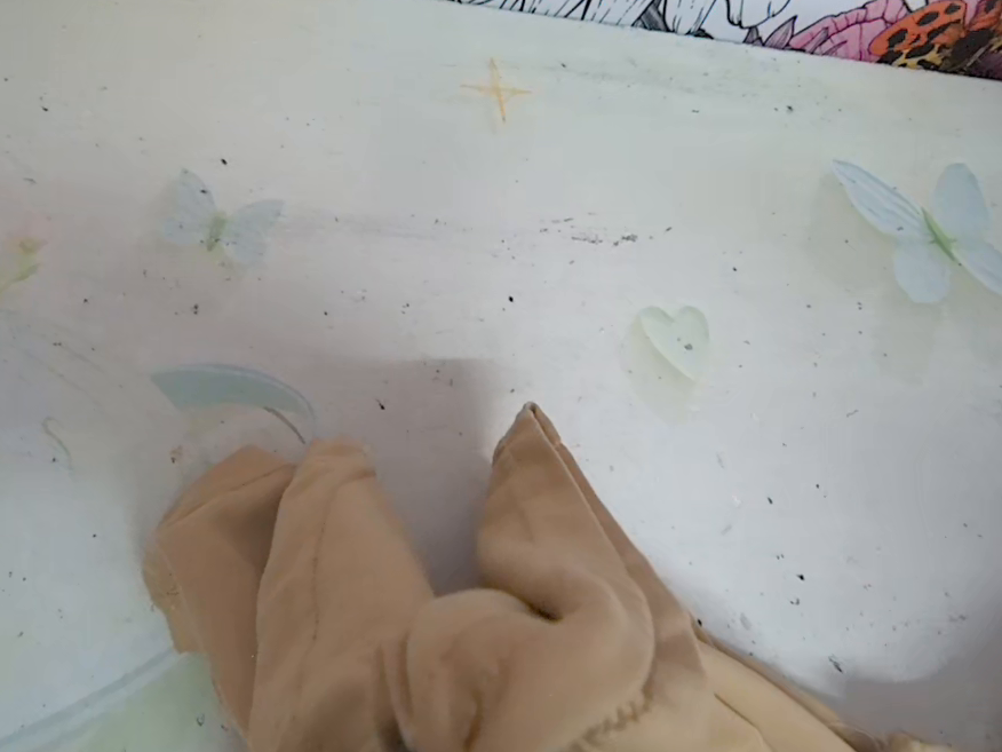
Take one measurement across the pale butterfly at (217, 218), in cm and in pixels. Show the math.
Actual size ≈ 3.6 cm
Edge pixels: (174, 204), (268, 236)
Size in pixels = √((268 - 174)² + (236 - 204)²) = 99 px
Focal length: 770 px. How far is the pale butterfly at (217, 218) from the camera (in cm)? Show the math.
Distance from the camera = focal length × actual size / size in pixels = 770 × 3.6 / 99 = 28.0 cm
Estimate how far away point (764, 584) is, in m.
0.297
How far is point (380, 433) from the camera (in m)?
0.278
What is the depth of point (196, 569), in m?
0.225
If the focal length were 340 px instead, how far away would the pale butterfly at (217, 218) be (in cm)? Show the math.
Distance from the camera = focal length × actual size / size in pixels = 340 × 3.6 / 99 = 12.4 cm
